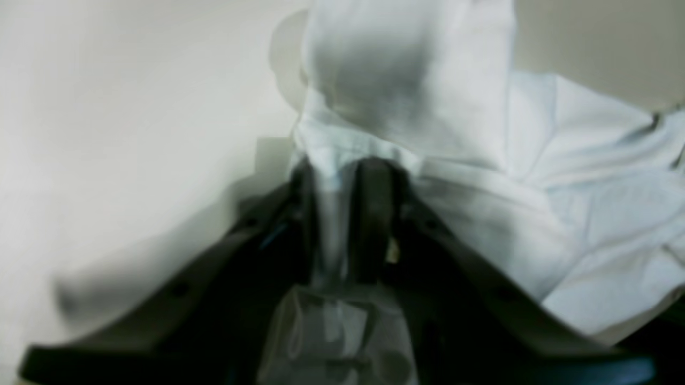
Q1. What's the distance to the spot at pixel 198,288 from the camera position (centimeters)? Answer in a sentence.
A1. The distance between the lens and the spot at pixel 198,288 is 6.1 cm.

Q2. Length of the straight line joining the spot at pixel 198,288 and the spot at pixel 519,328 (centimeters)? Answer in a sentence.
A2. The distance separating the spot at pixel 198,288 and the spot at pixel 519,328 is roughly 6.4 cm.

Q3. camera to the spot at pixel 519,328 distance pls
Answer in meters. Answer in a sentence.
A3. In camera coordinates, the spot at pixel 519,328 has a depth of 0.053 m.

